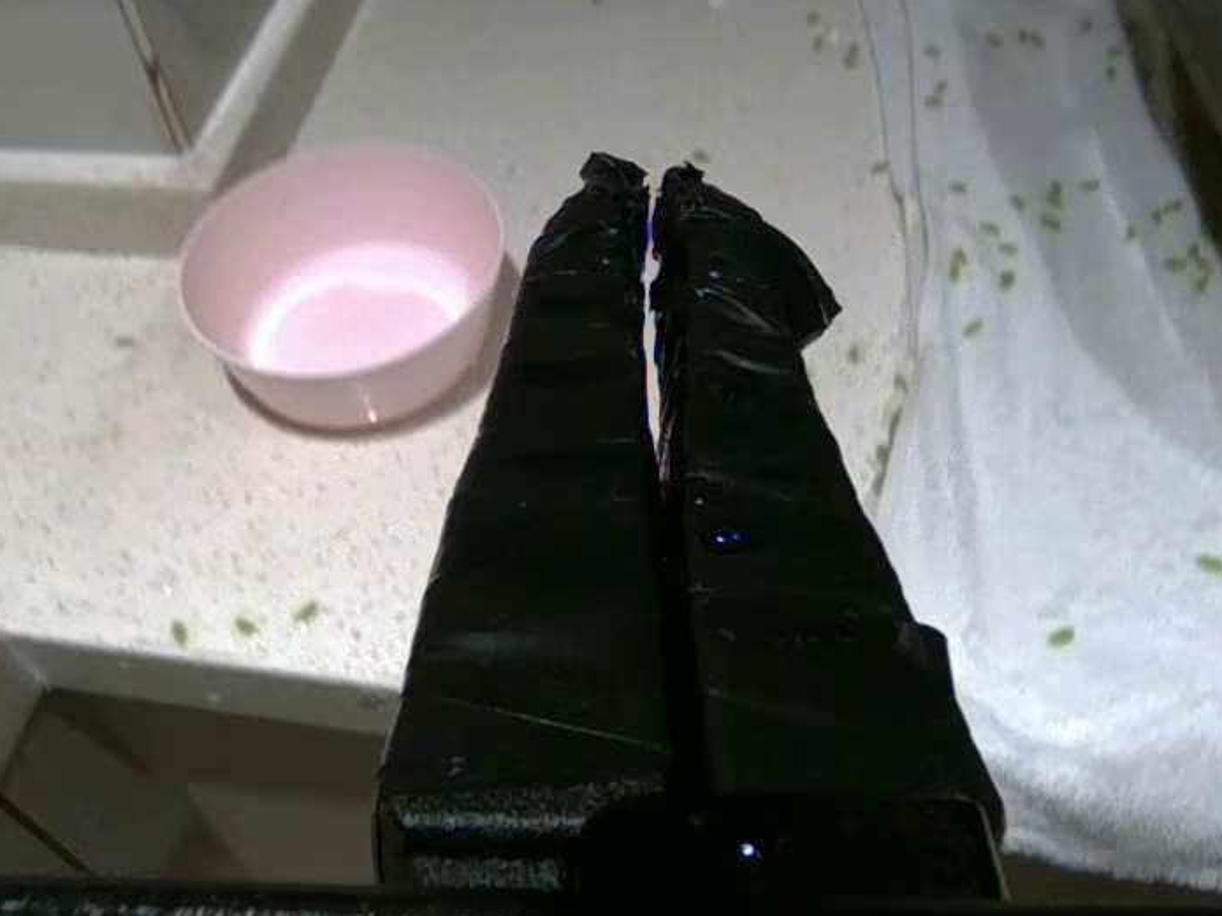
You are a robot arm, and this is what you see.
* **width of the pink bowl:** 114 millimeters.
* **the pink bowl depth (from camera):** 466 millimeters.
